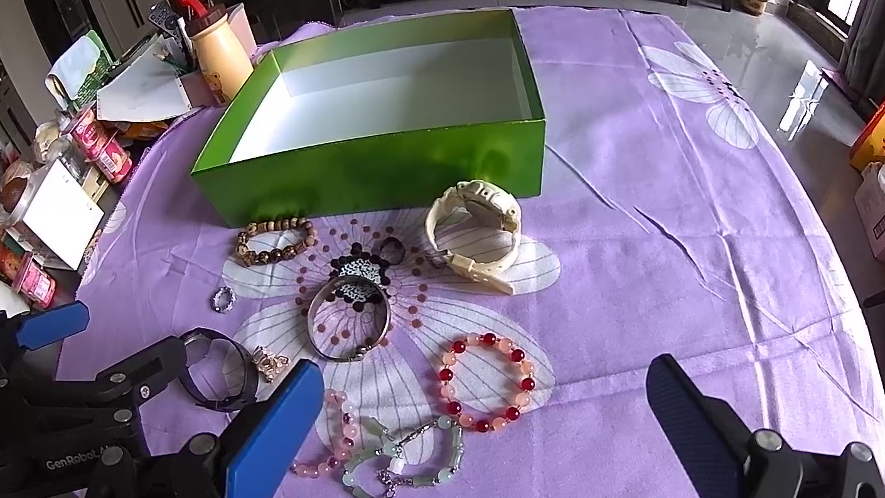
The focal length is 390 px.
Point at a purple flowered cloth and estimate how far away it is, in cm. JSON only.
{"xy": [673, 230], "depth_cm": 26.9}
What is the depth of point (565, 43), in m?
0.439
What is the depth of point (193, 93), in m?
0.410
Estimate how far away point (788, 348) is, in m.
0.208
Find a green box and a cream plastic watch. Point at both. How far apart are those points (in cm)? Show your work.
Green box: pixel (383, 114), depth ~ 36.3 cm
Cream plastic watch: pixel (491, 205), depth ~ 24.6 cm
Offset across the image ~ 15.2 cm
Depth offset = 36.3 - 24.6 = 11.7 cm
Distance = sqrt(offset across the image**2 + depth offset**2) = sqrt(15.2**2 + 11.7**2) = 19.2 cm
